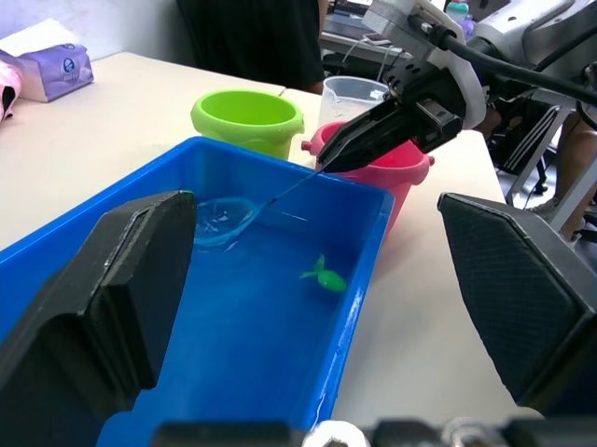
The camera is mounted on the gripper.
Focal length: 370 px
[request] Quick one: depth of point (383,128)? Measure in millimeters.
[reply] Approx. 254mm
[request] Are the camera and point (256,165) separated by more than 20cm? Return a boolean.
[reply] True
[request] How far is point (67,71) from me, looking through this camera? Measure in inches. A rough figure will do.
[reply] Approx. 22in
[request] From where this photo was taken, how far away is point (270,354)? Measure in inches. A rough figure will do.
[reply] Approx. 9in
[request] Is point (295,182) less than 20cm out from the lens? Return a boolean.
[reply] False
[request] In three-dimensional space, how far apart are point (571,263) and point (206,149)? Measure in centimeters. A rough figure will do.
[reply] Approx. 30cm
